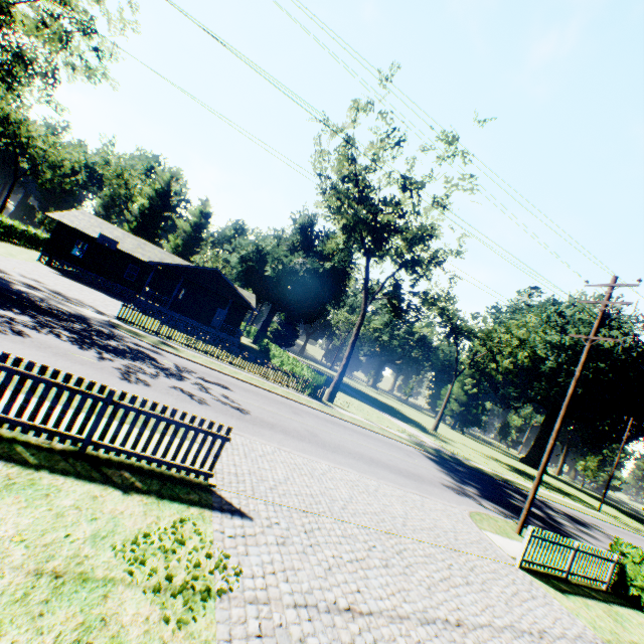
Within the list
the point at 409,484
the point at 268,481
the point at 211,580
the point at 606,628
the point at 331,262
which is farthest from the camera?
the point at 331,262

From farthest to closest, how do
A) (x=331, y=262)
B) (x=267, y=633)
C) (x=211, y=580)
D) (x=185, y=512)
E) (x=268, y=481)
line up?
(x=331, y=262), (x=268, y=481), (x=185, y=512), (x=211, y=580), (x=267, y=633)

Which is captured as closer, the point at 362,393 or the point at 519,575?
the point at 519,575

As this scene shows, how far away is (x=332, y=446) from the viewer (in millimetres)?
14039

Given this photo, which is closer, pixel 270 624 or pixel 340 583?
pixel 270 624

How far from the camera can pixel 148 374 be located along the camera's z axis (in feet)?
40.1

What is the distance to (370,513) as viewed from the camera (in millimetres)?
8977

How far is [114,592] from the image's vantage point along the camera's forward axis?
3.75m

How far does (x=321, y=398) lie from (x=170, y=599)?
21.0m

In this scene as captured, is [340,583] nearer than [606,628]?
Yes

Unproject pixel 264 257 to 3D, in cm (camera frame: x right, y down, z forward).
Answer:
(-910, -1020, 5062)

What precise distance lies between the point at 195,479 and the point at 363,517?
4.62 m

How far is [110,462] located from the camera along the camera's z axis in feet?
19.7

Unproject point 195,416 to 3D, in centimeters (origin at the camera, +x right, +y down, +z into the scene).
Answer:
(-258, 193, 659)

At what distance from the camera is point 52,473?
5.13m

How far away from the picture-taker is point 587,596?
407 inches

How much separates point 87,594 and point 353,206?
27.9m

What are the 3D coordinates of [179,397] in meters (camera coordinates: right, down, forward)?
(-4.96, 2.65, 11.23)

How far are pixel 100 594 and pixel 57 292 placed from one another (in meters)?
22.4

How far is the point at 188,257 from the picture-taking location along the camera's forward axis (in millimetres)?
70688

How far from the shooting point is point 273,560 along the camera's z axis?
5445 millimetres

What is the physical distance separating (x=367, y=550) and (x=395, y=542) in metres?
1.35

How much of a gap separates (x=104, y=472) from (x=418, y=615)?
614 cm
